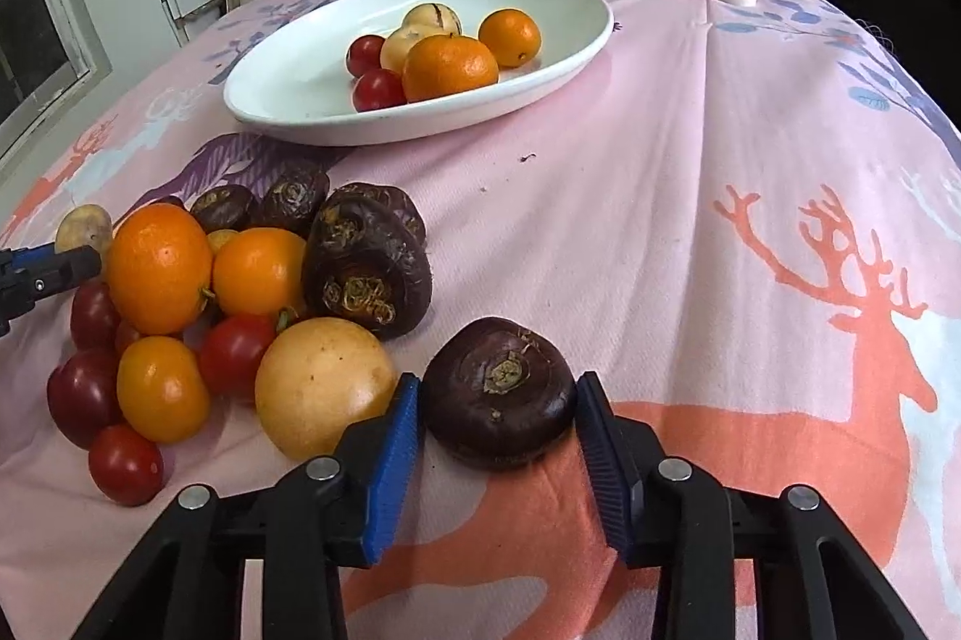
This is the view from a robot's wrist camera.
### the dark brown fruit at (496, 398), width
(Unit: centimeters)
It's about 3.9 cm across.

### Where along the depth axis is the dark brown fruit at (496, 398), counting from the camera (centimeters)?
Roughly 11.0 cm.

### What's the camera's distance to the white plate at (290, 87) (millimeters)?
I'd say 267 mm.

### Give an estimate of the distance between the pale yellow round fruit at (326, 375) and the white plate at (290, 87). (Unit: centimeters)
Just about 24.5 cm.

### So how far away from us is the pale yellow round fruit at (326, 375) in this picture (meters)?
0.107 m or so.

